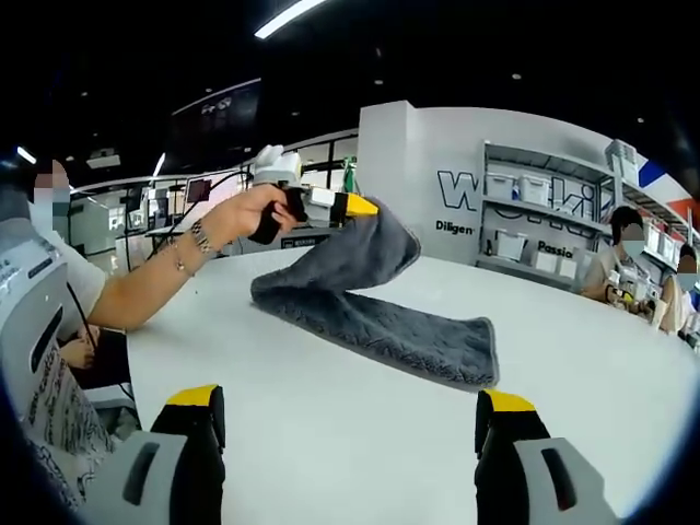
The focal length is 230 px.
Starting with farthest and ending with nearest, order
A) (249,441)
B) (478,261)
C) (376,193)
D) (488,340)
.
(376,193) → (478,261) → (488,340) → (249,441)

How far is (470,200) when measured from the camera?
236.2 cm

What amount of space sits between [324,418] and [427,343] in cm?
16.5

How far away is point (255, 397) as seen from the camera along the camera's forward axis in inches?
7.78

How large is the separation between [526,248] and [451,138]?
5.289 feet

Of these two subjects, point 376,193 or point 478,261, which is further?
point 376,193

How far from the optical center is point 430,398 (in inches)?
8.42

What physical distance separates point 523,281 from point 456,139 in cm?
233.3

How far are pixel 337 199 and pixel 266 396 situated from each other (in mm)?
259

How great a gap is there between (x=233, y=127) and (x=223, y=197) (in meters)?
0.318

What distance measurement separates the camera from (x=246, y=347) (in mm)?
282

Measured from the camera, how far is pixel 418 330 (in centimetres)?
31.6

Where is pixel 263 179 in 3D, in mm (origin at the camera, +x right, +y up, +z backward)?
(-126, 146, -295)

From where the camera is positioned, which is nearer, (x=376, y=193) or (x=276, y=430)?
(x=276, y=430)

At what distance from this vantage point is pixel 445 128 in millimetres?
2275

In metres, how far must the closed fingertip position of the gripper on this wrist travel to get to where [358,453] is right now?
0.087

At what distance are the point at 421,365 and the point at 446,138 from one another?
118.23 inches

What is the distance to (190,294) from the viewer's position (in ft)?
1.407

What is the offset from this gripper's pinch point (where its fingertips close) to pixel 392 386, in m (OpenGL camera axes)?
(0.035, -0.062, -0.107)

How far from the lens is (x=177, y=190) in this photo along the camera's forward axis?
14.493ft

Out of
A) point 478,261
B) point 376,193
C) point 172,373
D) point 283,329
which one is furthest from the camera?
point 376,193

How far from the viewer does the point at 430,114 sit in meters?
2.323

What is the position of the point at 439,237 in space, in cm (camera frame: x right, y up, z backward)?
(109.8, 53.0, -268.1)

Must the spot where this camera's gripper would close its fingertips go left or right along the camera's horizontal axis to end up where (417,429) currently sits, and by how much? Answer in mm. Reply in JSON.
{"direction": "right", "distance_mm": 50}

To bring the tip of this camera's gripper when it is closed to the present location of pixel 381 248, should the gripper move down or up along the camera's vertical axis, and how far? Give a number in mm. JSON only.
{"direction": "up", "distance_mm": 106}

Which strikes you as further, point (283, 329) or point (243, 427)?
point (283, 329)

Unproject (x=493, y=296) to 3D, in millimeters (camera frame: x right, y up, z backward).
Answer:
(409, -46, -569)
